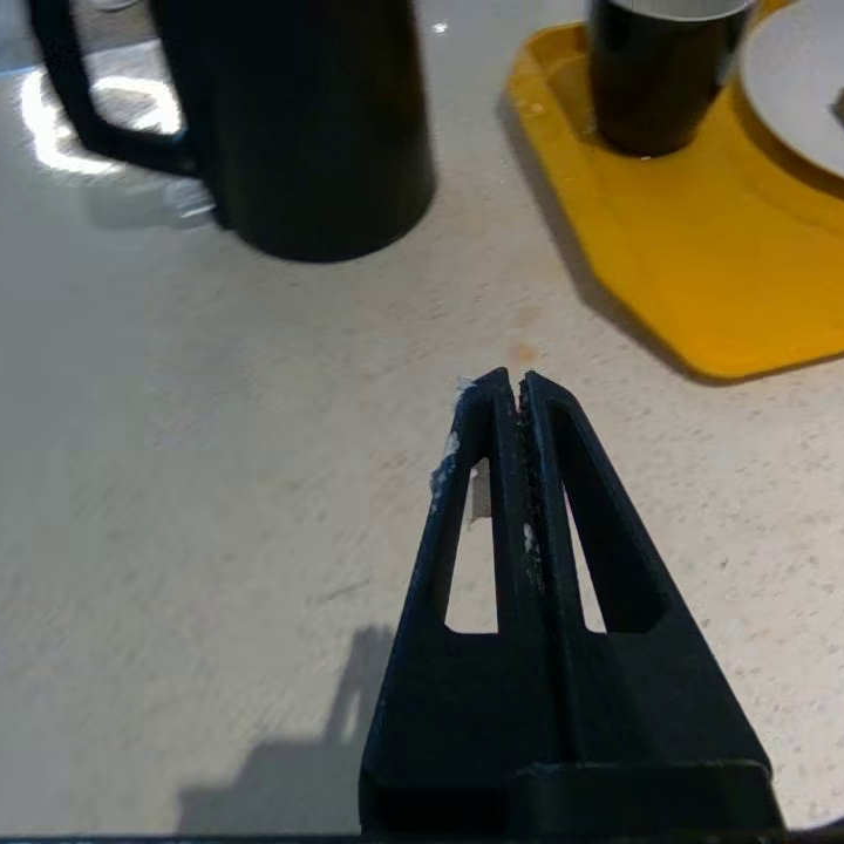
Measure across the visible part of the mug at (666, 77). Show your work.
Real span ~ 7.6 cm
Opposite edges: (591, 77), (725, 77)
Span in pixels = 725 - 591 = 134 px
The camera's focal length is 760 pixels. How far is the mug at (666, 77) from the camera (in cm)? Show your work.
Distance = focal length * real span / span in pixels = 760 * 7.6 / 134 = 43.1 cm
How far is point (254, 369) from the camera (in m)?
0.40
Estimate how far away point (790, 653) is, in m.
0.32
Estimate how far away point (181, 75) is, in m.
0.36
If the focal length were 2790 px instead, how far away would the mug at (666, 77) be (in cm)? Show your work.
Distance = focal length * real span / span in pixels = 2790 * 7.6 / 134 = 158.2 cm
